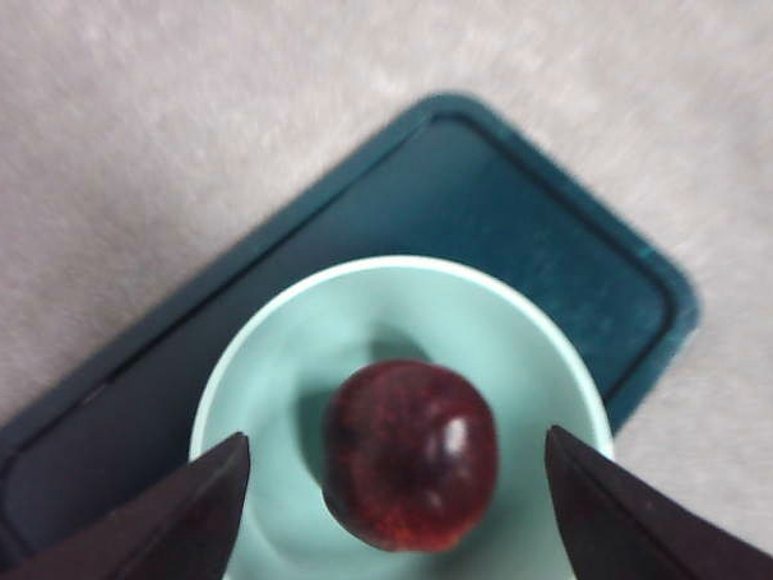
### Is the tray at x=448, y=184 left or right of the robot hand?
To center on the tray at x=448, y=184, the arm must translate right.

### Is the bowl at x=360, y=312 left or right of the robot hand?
To center on the bowl at x=360, y=312, the arm must translate left.

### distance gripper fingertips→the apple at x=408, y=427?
Measured at the fingertips, my distance to the apple at x=408, y=427 is 5.5 centimeters.

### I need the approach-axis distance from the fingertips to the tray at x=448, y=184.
Along the tool axis, the tray at x=448, y=184 sits beyond the tool tip by 16.4 centimeters.

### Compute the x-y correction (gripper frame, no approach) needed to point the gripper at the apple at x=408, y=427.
In gripper coordinates, pointing the fingers straight at the apple at x=408, y=427 calls for a shift of 0.2 centimeters to the right and 2.6 centimeters down.

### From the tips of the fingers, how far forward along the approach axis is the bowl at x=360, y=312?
In the pointing direction, the distance still to close between the jaws and the bowl at x=360, y=312 is 9.2 centimeters.

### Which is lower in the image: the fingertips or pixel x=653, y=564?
Pixel x=653, y=564 is lower in the image.

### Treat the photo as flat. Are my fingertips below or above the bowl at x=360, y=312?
The fingertips appear below the bowl at x=360, y=312 in the photo.

